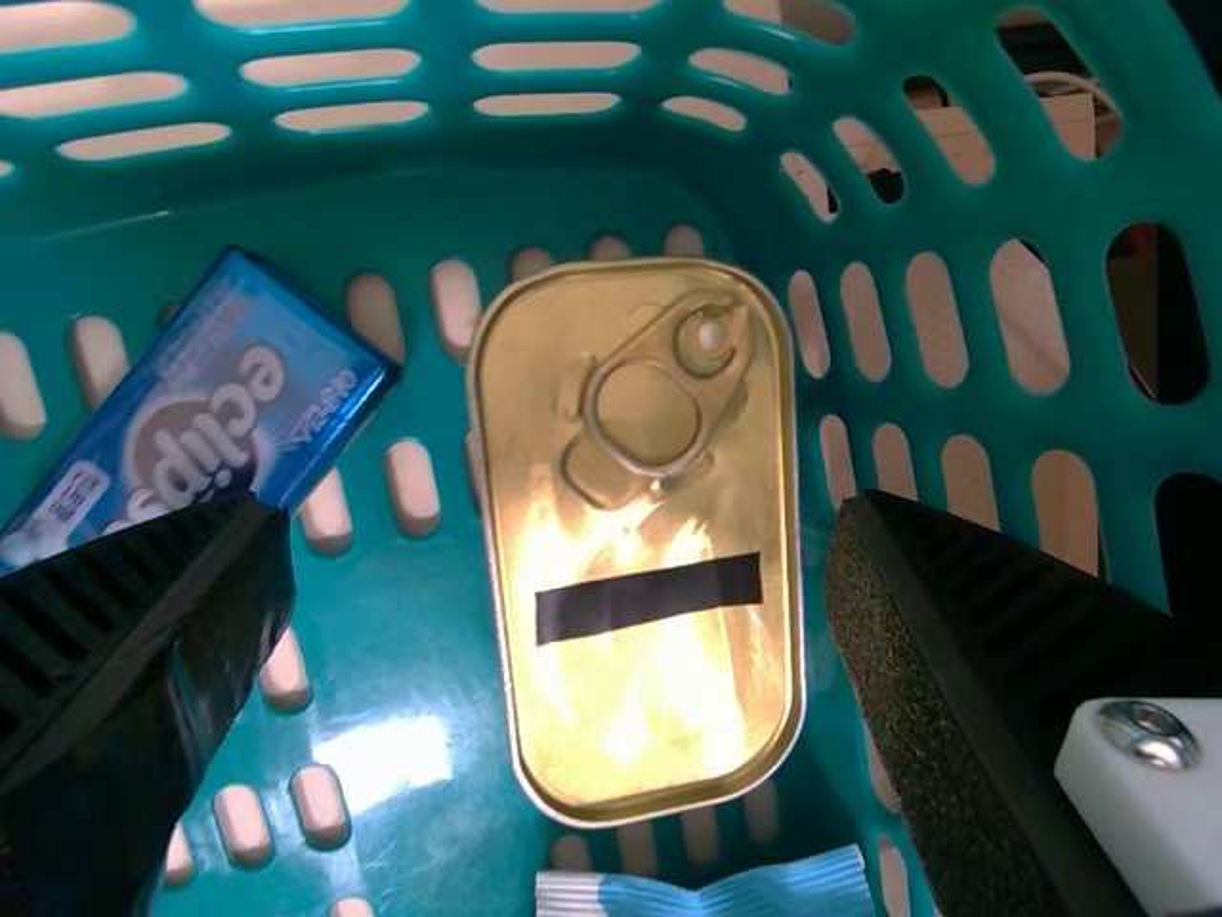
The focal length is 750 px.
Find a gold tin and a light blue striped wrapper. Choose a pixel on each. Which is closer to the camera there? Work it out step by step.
Gold tin: pixel (642, 715), depth ≈ 13.8 cm
Light blue striped wrapper: pixel (745, 887), depth ≈ 17.9 cm
Compare the depths: 13.8 < 17.9
Closer to the camera: gold tin
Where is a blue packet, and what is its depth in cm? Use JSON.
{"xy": [231, 400], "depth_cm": 13.9}
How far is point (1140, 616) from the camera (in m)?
0.082
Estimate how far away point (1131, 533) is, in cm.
9.9
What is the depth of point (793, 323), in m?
0.165
